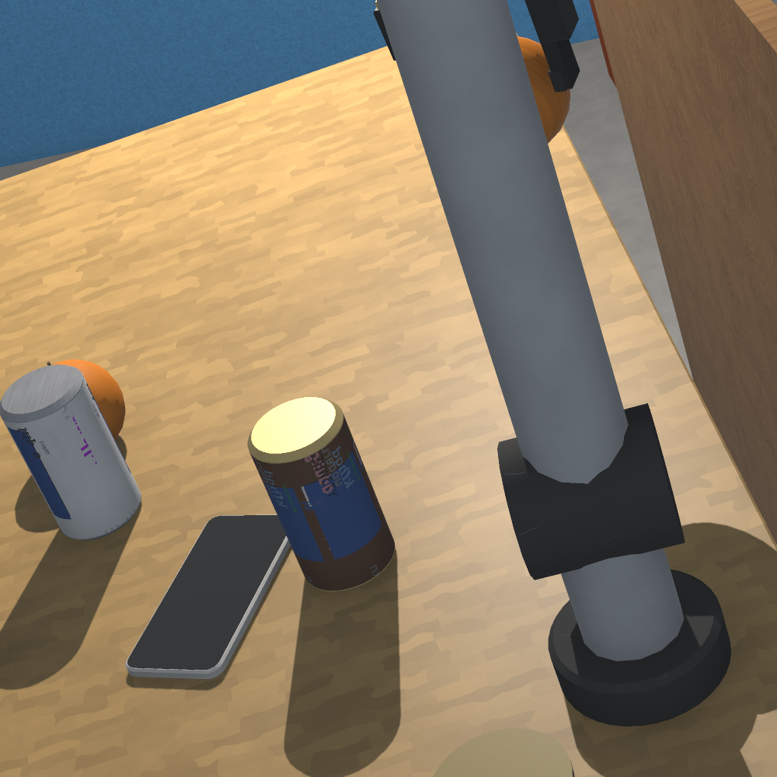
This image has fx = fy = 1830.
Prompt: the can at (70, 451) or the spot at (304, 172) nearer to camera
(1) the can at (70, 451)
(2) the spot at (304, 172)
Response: 1

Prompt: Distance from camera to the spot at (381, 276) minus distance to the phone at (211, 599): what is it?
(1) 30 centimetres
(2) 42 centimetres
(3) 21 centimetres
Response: 1

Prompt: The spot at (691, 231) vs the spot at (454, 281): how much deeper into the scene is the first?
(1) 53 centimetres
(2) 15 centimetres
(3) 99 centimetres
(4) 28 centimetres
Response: 4

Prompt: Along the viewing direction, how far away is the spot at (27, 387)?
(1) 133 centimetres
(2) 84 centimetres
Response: 1

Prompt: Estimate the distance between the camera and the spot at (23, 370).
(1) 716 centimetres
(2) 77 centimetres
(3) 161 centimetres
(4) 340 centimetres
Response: 3

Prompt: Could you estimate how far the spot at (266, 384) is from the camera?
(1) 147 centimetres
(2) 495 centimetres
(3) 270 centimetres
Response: 1

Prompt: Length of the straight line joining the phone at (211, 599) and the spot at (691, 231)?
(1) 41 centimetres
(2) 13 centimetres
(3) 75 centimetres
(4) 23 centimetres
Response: 3

